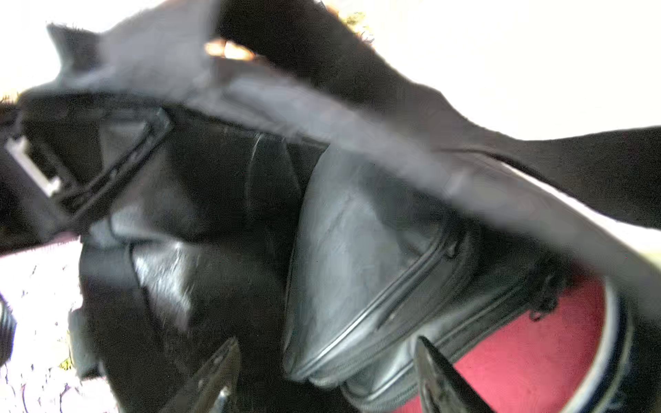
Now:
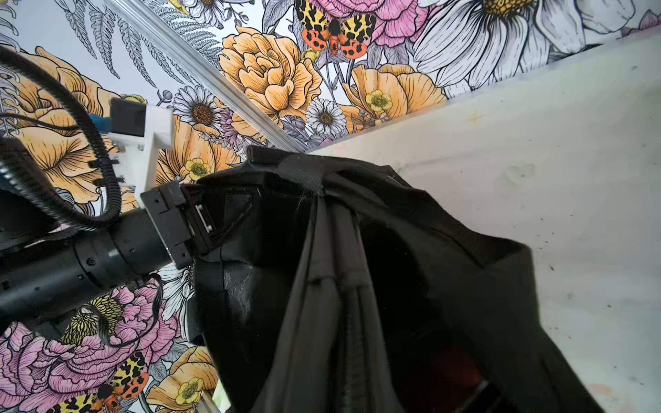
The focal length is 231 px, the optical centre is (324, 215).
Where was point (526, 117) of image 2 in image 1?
out of view
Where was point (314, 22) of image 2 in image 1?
out of view
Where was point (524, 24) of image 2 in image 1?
out of view
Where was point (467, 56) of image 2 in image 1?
out of view
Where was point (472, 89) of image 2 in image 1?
out of view
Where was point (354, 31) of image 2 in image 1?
out of view
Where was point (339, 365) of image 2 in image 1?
moved
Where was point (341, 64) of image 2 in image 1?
out of view
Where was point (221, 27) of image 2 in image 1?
out of view
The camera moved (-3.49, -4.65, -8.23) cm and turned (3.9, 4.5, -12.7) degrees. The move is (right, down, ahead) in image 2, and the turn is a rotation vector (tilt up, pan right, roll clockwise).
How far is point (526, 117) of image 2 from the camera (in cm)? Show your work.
Match in image 1: out of view, so can't triangulate
Estimated depth ≈ 36.2 cm
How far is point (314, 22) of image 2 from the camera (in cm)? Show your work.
Match in image 1: out of view, so can't triangulate
Estimated depth ≈ 45.3 cm
